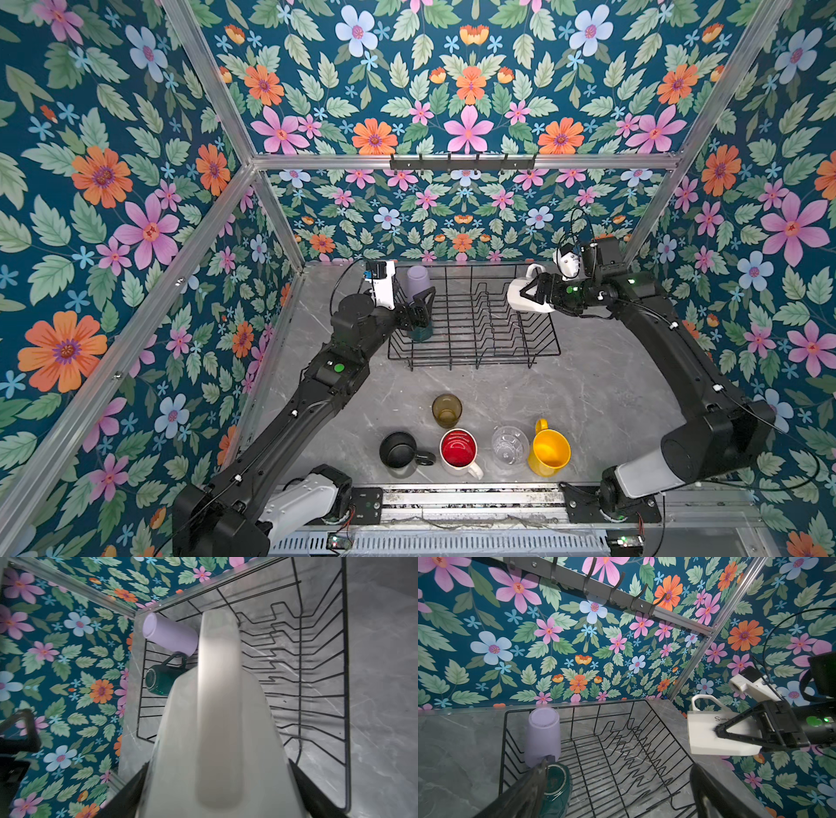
Q: Sideways, where's the lilac tumbler at (543, 735) compared to the fingertips? Use a full sentence.
A: Compared with the fingertips, the lilac tumbler at (543, 735) sits off to the side by 6.1 inches left.
Q: How far in the gripper's pointing direction does the lilac tumbler at (543, 735) lie beyond the fingertips? Use a full sentence.
A: The forward offset of the lilac tumbler at (543, 735) from the gripper's fingertips along the gripper's axis is 6.9 inches.
